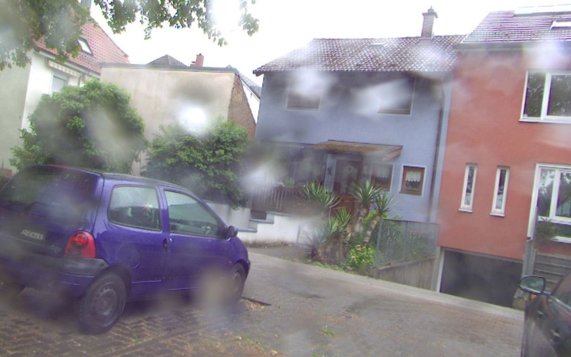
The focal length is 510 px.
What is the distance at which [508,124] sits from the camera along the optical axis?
16.0m

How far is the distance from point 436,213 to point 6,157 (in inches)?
828

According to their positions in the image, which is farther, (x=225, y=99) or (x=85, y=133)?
(x=225, y=99)

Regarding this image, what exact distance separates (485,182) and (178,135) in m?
10.3

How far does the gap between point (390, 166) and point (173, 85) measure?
10.3 metres

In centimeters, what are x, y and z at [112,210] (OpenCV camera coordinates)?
(-160, 28, 460)

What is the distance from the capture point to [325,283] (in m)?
8.97

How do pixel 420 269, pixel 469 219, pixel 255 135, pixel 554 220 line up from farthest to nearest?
pixel 255 135
pixel 469 219
pixel 554 220
pixel 420 269

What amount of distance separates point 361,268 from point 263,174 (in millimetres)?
9331

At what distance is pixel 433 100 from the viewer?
16984 mm

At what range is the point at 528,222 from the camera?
1541 cm

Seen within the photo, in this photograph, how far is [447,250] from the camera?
16.6m

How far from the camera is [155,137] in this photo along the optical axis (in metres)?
19.1

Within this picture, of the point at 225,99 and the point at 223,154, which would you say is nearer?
the point at 223,154

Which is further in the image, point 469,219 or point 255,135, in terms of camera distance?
point 255,135

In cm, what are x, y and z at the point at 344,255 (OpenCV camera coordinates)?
(139, 178, 1234)

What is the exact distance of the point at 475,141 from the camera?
1629 cm

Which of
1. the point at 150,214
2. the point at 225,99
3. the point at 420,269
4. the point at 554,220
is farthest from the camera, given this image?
the point at 225,99

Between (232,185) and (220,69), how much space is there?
599 centimetres

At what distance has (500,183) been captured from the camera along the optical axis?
52.3 feet

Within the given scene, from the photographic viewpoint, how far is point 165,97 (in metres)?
22.2

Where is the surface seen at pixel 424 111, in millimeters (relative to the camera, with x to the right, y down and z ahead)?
(4494, -2101, 17062)

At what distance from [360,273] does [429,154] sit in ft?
22.5
